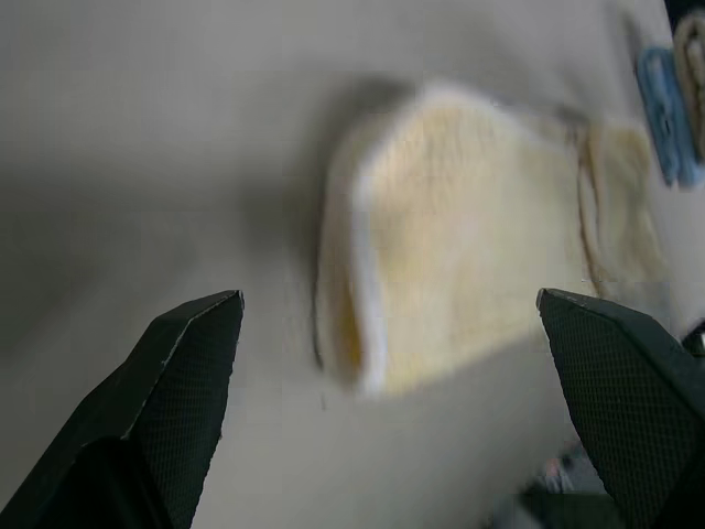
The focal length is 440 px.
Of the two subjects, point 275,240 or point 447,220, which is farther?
point 447,220

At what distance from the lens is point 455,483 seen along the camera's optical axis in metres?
0.181

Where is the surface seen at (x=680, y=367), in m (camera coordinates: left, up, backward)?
(-0.048, -0.015, -0.063)

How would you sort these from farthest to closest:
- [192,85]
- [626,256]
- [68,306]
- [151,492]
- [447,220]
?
1. [626,256]
2. [447,220]
3. [192,85]
4. [68,306]
5. [151,492]

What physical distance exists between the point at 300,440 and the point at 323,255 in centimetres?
5.9

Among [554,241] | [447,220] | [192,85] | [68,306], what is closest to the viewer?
[68,306]

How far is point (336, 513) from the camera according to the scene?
140 mm

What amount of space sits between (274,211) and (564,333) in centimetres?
9.1

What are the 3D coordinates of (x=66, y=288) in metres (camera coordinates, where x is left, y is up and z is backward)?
(0.067, -0.005, -0.100)

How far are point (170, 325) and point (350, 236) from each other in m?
0.074

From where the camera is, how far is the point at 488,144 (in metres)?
0.212

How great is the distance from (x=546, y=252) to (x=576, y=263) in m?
0.051

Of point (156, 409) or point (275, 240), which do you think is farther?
point (275, 240)

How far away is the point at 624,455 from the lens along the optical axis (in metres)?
0.070

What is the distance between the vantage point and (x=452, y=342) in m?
0.184

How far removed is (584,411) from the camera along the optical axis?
0.083 meters

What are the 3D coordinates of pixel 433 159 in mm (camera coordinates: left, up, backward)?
(-32, 43, -175)

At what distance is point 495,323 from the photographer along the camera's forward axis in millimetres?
208

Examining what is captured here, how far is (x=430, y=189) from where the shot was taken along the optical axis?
6.86 inches

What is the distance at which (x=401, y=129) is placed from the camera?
0.518ft

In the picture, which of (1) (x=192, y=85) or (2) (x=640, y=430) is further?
(1) (x=192, y=85)

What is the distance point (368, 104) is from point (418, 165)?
1.38 inches

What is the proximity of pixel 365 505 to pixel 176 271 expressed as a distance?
0.333 ft
